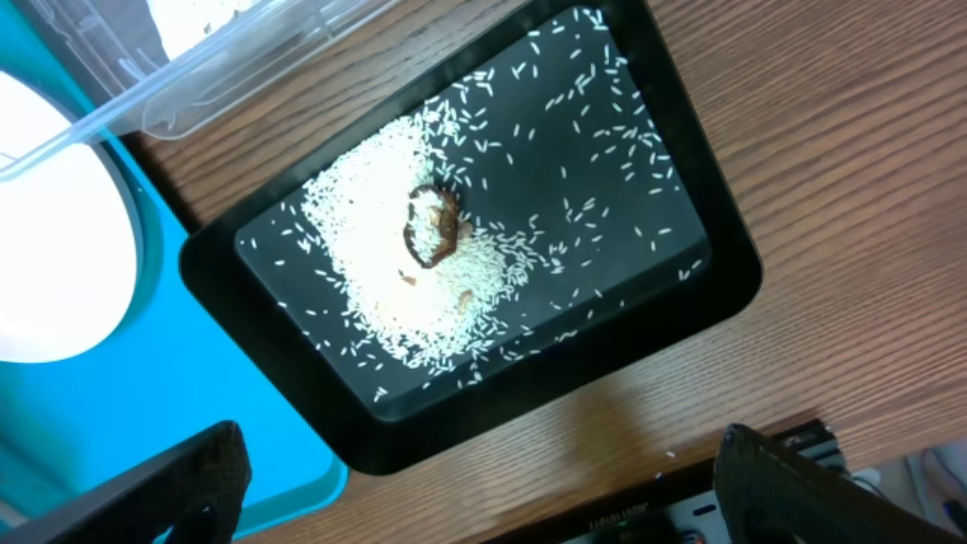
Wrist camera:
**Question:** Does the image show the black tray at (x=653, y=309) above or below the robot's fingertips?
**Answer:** Above.

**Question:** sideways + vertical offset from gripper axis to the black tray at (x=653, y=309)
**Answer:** 0.10 m to the right, then 0.07 m down.

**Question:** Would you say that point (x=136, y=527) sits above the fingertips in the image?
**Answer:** No.

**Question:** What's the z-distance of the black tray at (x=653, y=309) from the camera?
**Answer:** 0.30 m.

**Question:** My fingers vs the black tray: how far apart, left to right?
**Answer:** 0.10 m to the right.

